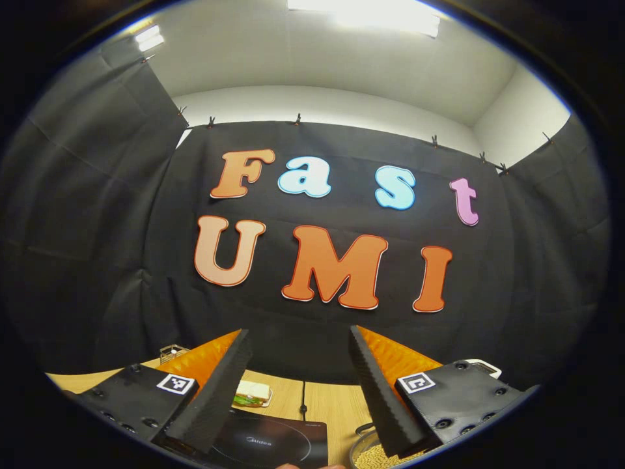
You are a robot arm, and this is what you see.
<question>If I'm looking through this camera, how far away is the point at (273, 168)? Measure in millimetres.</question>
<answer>825 millimetres</answer>
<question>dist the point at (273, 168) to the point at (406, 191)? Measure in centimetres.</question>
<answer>56.0 centimetres</answer>
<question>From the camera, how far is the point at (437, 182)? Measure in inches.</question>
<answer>30.0 inches</answer>
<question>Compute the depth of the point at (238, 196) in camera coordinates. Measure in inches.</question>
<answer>30.4 inches</answer>
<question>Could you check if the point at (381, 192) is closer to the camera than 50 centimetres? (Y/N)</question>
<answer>N</answer>
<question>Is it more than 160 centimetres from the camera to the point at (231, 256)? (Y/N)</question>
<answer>N</answer>
